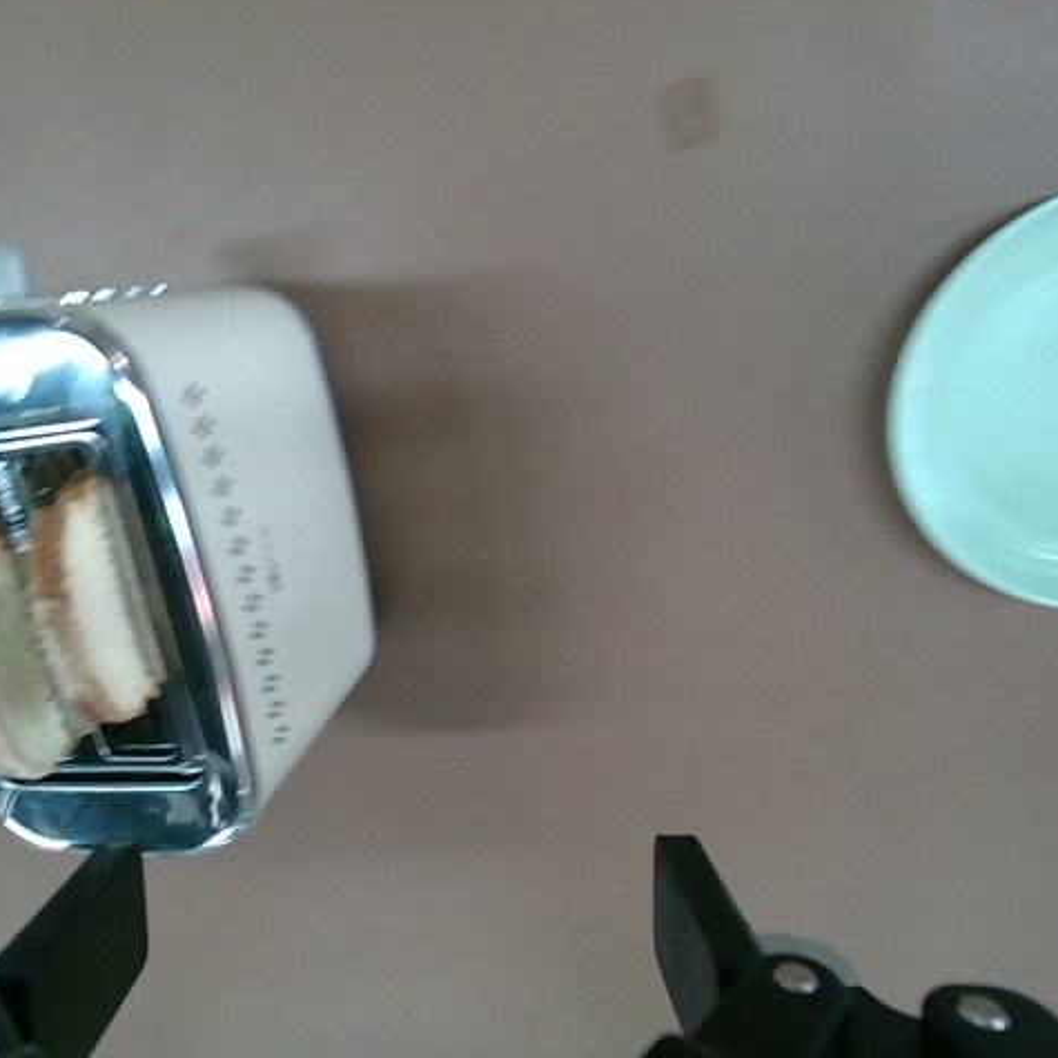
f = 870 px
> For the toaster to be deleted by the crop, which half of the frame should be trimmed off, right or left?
left
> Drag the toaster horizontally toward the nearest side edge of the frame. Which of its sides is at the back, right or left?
right
